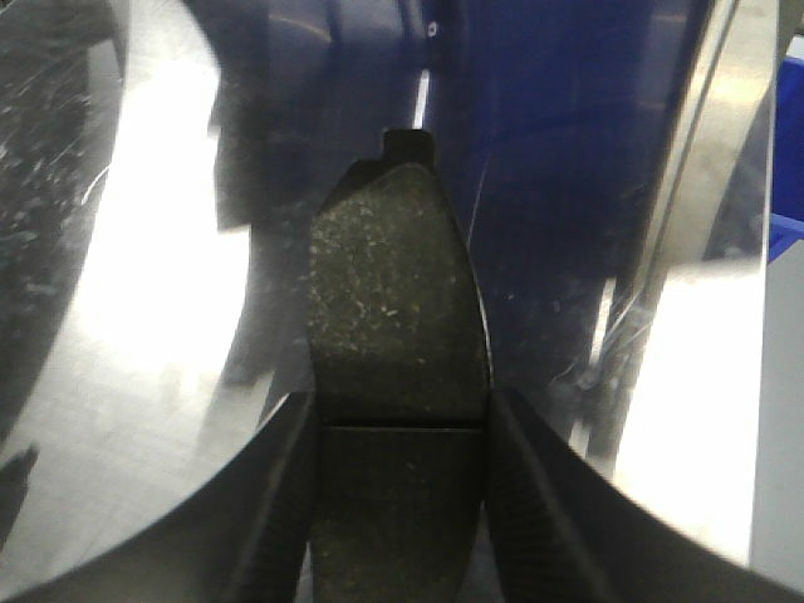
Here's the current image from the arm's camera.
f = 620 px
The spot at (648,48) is 0 cm above the work surface.
